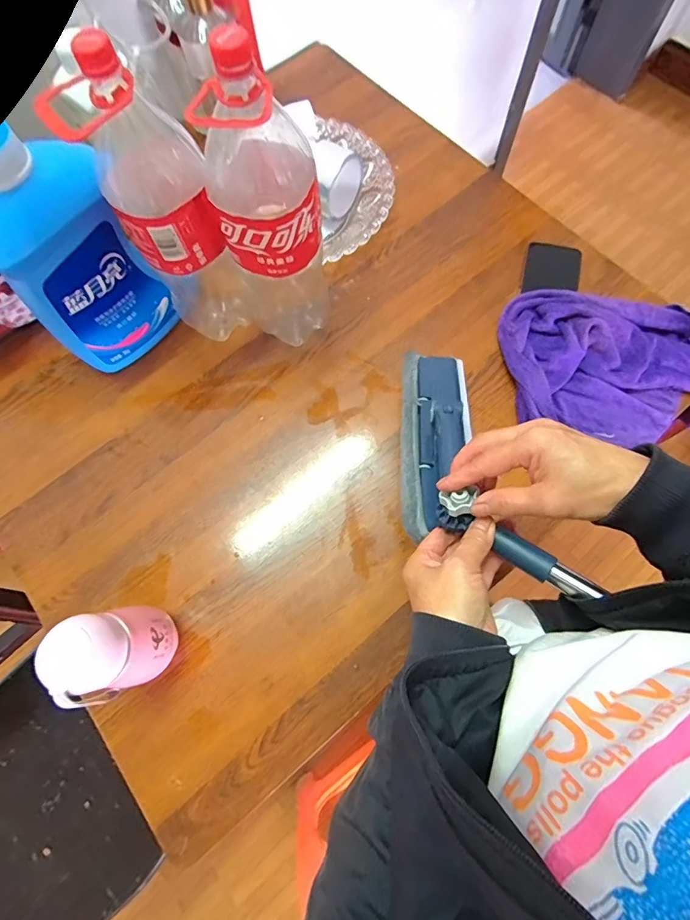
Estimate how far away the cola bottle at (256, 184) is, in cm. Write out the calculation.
Opposite edges: (219, 26), (307, 341)
Physical size ≈ 36.3 cm
Size in the image = sqrt((307 - 219)^2 + (341 - 26)^2) = 327 px
Focal length ≈ 430 px
Depth = focal length * physical size / size in the image = 430 * 36.3 / 327 = 47.7 cm
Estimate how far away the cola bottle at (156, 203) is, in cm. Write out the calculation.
Opposite edges: (71, 53), (252, 310)
Physical size ≈ 35.5 cm
Size in the image = sqrt((252 - 71)^2 + (310 - 53)^2) = 314 px
Depth = focal length * physical size / size in the image = 430 * 35.5 / 314 = 48.6 cm
